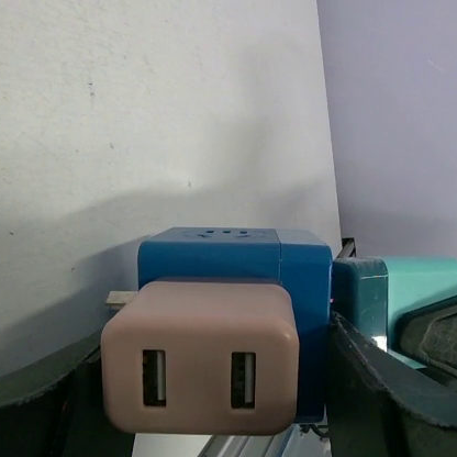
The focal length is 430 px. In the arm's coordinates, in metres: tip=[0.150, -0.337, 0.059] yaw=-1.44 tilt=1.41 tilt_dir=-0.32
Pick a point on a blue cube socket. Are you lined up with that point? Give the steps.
Blue cube socket: at (293, 258)
Where the gripper would land if it went straight down: (113, 320)
Gap right in the image ≈ -0.025 m (as if seen from straight overhead; perspective puts the point's pixel right of the landing spot)
Gap up in the image ≈ 0.013 m
Image right, in the arm's axes = (cos(yaw), sin(yaw)) = (cos(-1.44), sin(-1.44)) = (0.130, -0.991)
Image up, in the arm's axes = (-sin(yaw), cos(yaw)) = (0.991, 0.130)
Move = gap right × image right + gap up × image up = -0.025 × (0.130, -0.991) + 0.013 × (0.991, 0.130) = (0.010, 0.026) m
Target = tip + move = (0.150, -0.337) + (0.010, 0.026) = (0.160, -0.311) m
Length of the move = √(0.010² + 0.026²) = 0.028 m
Lined up (within 0.02 m)? 0.028 ≥ 0.02, so no
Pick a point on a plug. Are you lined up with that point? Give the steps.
Plug: at (201, 356)
Where the gripper would land if it went straight down: (113, 320)
Gap right in the image ≈ -0.056 m (as if seen from straight overhead; perspective puts the point's pixel right of the landing spot)
Gap up in the image ≈ -0.013 m
Image right, in the arm's axes = (cos(yaw), sin(yaw)) = (cos(-1.44), sin(-1.44)) = (0.130, -0.991)
Image up, in the arm's axes = (-sin(yaw), cos(yaw)) = (0.991, 0.130)
Move = gap right × image right + gap up × image up = -0.056 × (0.130, -0.991) + (-0.013) × (0.991, 0.130) = (-0.020, 0.054) m
Target = tip + move = (0.150, -0.337) + (-0.020, 0.054) = (0.130, -0.283) m
Length of the move = √((-0.020)² + 0.054²) = 0.058 m
Lined up (within 0.02 m)? 0.058 ≥ 0.02, so no
